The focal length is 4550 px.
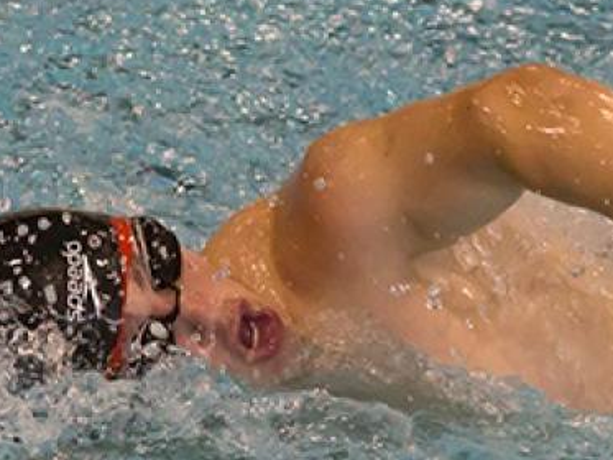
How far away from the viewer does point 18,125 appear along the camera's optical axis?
6.64 meters

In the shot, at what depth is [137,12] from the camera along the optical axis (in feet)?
23.9

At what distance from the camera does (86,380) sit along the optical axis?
196 inches

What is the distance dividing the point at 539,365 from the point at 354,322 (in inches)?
8.8

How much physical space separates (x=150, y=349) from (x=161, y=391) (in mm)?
225

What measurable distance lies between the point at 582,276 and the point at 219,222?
1072 mm

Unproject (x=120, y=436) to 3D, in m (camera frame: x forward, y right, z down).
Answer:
(5.15, -0.21, 0.23)

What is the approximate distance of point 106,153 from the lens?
6526 mm

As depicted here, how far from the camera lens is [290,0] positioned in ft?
24.2

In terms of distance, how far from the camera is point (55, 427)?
200 inches

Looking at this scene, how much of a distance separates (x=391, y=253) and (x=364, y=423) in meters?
0.28

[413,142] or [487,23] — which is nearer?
[413,142]

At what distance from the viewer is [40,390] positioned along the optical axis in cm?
493

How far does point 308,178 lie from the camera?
194 inches

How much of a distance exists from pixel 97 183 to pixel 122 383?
141cm

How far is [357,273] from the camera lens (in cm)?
493

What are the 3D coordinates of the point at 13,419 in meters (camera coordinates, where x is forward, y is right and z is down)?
(5.04, -0.32, 0.21)

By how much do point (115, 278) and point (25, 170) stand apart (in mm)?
1676

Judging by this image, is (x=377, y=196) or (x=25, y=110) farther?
(x=25, y=110)

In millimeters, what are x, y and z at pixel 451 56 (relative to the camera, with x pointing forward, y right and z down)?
(7048, 224, -269)

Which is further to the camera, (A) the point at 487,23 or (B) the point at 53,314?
(A) the point at 487,23
